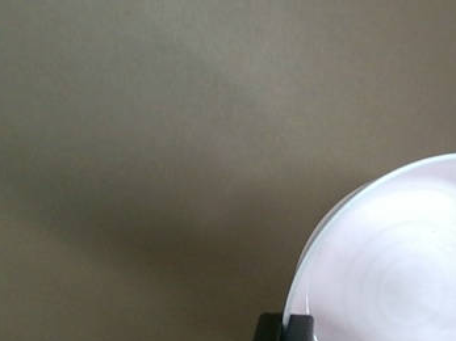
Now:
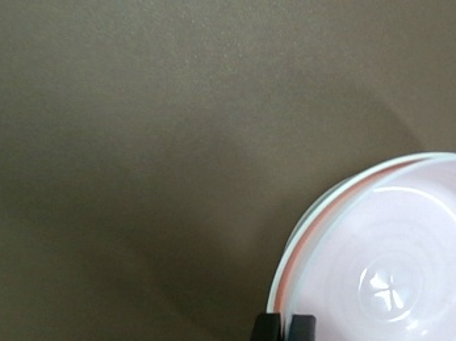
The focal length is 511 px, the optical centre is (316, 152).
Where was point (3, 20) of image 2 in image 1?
[188, 192]
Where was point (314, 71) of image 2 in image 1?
hidden
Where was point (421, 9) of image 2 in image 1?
out of view
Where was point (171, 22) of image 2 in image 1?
[291, 169]
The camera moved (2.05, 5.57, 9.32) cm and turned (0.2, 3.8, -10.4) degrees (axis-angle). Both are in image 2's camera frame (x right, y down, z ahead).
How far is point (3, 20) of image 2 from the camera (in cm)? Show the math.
Same point in image 1: (188, 192)
Lens distortion: small
Without the rotation = (188, 192) rotated by (-0.2, -3.8, 10.4) degrees = (146, 167)
Shift in y = 167 - 20 = 147 px
Pixels from centre = 167 - 152 = 15 px
Depth = (focal length * move down - pixels from centre * move ahead) / shift = (511 * 5.57 - 15 * 9.32) / 147 = (2846.27 - 139.8) / 147 = 2706.47 / 147 = 18.4 cm
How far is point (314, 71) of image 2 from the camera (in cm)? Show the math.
Same point in image 1: hidden, so can't triangulate
Depth: about 20.6 cm
